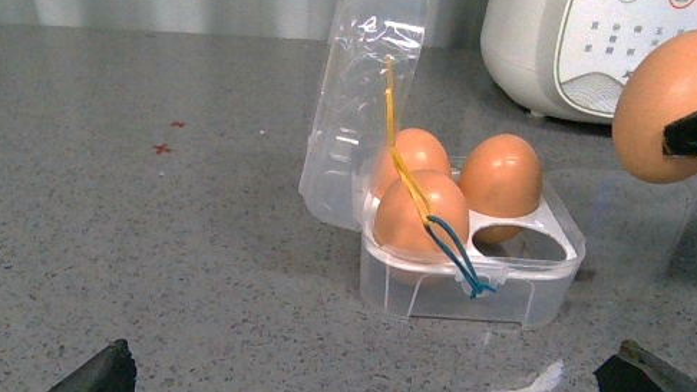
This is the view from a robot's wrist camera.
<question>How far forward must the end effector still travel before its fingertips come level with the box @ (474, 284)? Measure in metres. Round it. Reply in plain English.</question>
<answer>The approach depth from the fingertips to the box @ (474, 284) is about 0.12 m.</answer>
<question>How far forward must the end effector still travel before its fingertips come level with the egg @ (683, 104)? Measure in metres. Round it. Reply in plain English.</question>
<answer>The approach depth from the fingertips to the egg @ (683, 104) is about 0.14 m.</answer>
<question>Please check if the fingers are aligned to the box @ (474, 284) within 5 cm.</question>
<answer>nope</answer>
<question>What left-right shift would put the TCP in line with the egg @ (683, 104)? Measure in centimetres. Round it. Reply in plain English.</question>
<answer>The lateral offset of the egg @ (683, 104) from the gripper fingertips is 13 cm right.</answer>
